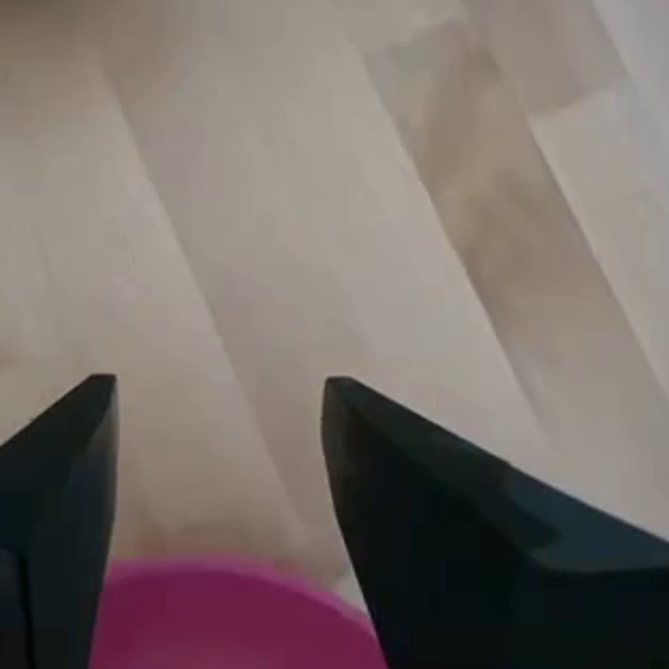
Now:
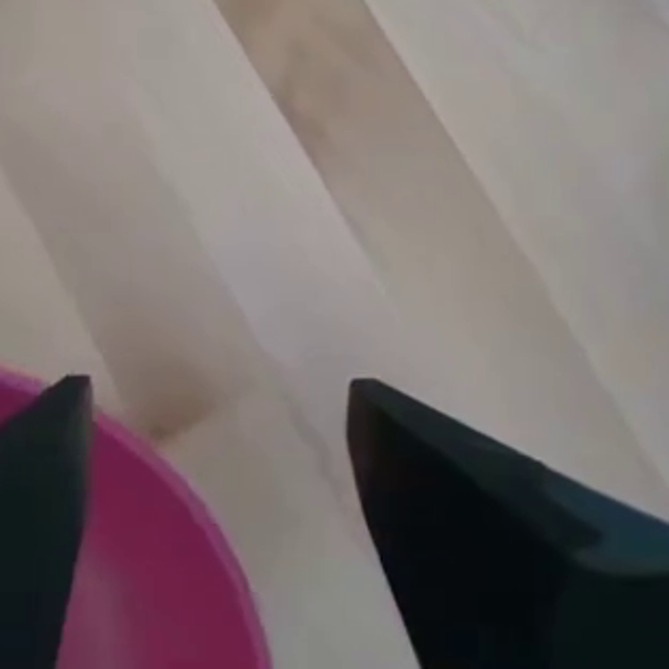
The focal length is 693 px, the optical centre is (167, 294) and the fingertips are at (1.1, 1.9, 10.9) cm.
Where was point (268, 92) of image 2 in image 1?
[453, 249]
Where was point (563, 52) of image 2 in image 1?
out of view
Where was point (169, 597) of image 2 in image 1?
out of view
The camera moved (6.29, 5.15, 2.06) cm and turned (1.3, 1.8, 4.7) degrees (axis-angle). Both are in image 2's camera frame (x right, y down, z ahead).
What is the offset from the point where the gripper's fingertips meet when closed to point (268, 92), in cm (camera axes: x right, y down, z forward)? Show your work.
Same point in image 1: (453, 249)
Lens distortion: small
Without the rotation = (453, 249) rotated by (-1.3, -1.8, -4.7) degrees = (424, 243)
Parallax in x = 424 - 268 = 156 px
Pixels from centre = 424 - 167 = 257 px
Depth = (focal length · move right - pixels from centre · move ahead) / parallax = (693 · 6.29 - 257 · 2.06) / 156 = (4358.97 - 529.42) / 156 = 3829.55 / 156 = 24.5 cm
Right of the camera = (x - centre x) · depth / focal length = (268 - 167) · 24.5 / 693 = 3.6 cm
Down from the camera = (y - centre y) · depth / focal length = (92 - 294) · 24.5 / 693 = -7.1 cm
Offset = (right, down, depth) - fingertips = (3.6, -7.1, 24.5) - (1.1, 1.9, 10.9) = (2.5, -9.0, 13.6) cm
Would the fingertips close on that exact spot? no
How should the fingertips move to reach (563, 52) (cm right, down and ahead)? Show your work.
Same point in image 1: out of view, so can't triangulate
Depth by eye ≈ 24.3 cm
Right of the camera ≈ 14.0 cm
Down from the camera ≈ -8.6 cm
Offset = (right, down, depth) - fingertips = (14.0, -8.6, 24.3) - (1.1, 1.9, 10.9) = (12.9, -10.5, 13.4) cm
Would the fingertips close on that exact spot? no
